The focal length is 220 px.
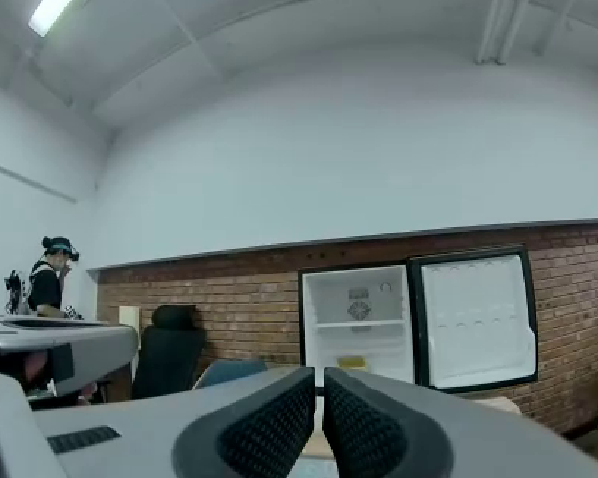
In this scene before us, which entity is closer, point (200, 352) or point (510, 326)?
point (510, 326)

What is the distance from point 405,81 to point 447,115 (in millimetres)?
384

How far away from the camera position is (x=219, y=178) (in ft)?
4.834

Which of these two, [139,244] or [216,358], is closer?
[216,358]

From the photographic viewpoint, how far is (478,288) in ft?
1.897

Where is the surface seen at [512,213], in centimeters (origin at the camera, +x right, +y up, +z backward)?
(112.0, 16.6, -88.2)

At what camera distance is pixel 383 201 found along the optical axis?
1.107 meters

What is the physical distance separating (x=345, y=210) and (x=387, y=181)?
0.920 feet

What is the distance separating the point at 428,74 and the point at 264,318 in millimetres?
1966

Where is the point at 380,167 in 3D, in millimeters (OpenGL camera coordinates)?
(437, 395, -1149)

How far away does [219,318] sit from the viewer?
1.397 metres

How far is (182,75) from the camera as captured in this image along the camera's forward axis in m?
1.744

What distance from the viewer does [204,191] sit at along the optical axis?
1488mm

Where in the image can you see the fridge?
[333,332]

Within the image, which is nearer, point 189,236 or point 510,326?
point 510,326

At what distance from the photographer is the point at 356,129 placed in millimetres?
1245

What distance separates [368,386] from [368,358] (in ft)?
3.140

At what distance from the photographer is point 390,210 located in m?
1.086
